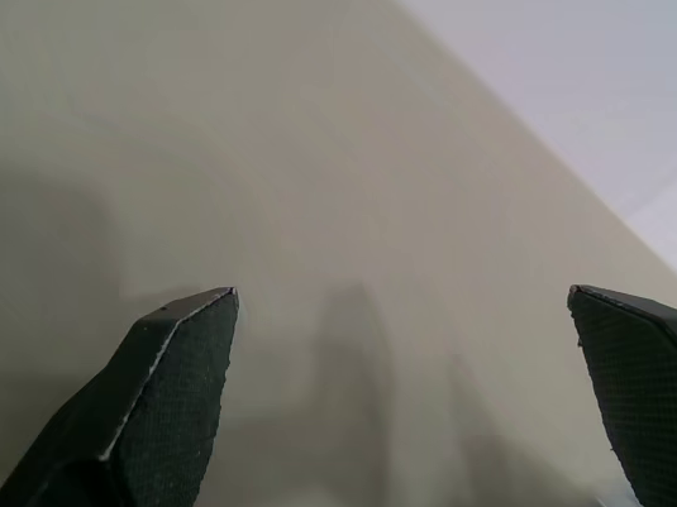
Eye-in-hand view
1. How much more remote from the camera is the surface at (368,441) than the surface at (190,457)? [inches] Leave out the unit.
2.0
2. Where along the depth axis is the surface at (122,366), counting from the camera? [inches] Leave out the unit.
2.7
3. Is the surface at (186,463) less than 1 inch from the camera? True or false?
false
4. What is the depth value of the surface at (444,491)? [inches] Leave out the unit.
5.2
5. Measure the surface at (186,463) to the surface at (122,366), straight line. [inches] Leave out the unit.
0.8
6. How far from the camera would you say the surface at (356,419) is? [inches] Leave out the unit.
5.2
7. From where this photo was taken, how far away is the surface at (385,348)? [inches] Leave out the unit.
5.9
